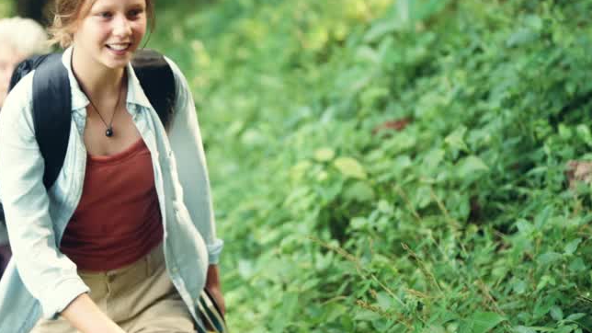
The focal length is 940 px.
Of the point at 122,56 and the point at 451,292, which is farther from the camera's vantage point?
the point at 451,292

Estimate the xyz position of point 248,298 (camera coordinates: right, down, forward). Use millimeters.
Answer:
(-254, 700, 5002)

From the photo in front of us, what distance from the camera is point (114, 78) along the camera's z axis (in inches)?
120

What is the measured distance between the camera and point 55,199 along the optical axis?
2947mm

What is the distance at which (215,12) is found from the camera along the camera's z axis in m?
10.3

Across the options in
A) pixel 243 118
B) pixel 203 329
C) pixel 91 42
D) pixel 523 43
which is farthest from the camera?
pixel 243 118

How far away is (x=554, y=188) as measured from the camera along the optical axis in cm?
461

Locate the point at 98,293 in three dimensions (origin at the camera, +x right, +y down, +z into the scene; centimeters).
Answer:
(-67, 43, 313)

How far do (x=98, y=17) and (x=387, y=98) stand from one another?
139 inches

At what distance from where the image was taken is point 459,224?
455 cm

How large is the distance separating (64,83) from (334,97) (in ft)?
12.1

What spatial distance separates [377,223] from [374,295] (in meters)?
0.55

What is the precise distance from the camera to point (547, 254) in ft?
12.5

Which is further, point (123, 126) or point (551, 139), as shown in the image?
point (551, 139)

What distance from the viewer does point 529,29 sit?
551 cm

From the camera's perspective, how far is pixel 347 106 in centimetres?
617

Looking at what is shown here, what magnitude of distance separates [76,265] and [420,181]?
87.0 inches

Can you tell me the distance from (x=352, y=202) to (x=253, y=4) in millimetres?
5019

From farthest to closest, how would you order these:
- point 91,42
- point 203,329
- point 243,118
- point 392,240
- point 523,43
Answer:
point 243,118, point 523,43, point 392,240, point 203,329, point 91,42

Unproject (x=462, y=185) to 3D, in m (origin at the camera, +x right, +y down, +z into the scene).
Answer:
(0.81, 0.09, 4.72)

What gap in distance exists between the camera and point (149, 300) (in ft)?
10.5

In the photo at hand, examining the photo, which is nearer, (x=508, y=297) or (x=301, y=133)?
(x=508, y=297)

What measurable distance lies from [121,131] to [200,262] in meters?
0.54
